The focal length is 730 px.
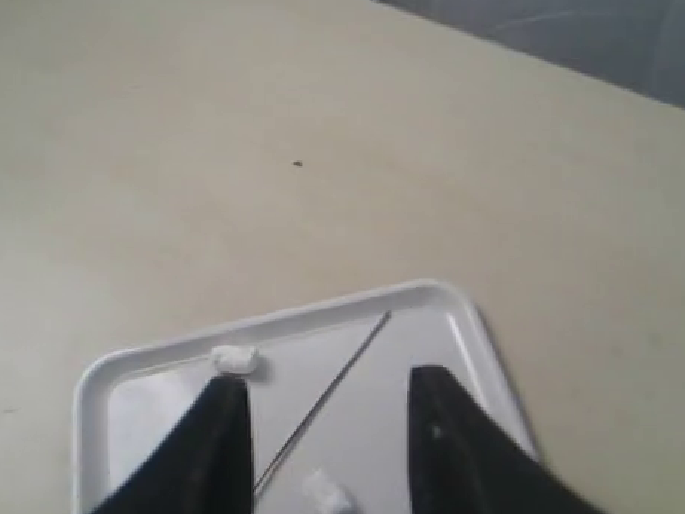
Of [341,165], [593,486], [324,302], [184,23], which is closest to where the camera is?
[593,486]

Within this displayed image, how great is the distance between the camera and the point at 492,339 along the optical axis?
0.486 m

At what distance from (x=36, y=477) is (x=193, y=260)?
170mm

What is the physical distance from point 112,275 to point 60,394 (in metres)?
0.091

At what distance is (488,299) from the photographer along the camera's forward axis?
0.502 meters

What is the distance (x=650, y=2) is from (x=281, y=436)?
48.3cm

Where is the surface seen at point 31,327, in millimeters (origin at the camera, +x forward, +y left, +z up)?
(495, 210, -48)

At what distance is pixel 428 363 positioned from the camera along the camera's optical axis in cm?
47.3

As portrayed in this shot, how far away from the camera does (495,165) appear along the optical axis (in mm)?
570

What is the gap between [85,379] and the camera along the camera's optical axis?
1.523 ft

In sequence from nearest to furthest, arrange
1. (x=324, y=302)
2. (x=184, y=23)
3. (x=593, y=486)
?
(x=593, y=486)
(x=324, y=302)
(x=184, y=23)

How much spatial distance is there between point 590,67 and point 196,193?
1.367 feet

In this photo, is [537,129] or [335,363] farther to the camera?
[537,129]

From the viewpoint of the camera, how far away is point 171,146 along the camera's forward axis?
587mm

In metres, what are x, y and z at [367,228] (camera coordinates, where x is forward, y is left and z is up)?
(0.537, -0.019, 0.021)

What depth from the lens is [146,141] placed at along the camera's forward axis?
0.590 metres

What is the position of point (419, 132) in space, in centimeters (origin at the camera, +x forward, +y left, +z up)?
(59.1, -6.3, 10.1)

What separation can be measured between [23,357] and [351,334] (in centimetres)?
21.7

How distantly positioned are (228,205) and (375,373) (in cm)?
17.6

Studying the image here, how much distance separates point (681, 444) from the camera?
44.2 cm

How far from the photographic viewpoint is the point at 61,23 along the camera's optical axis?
2.246 feet

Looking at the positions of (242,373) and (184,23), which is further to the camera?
(184,23)

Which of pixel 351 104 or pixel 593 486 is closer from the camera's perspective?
pixel 593 486
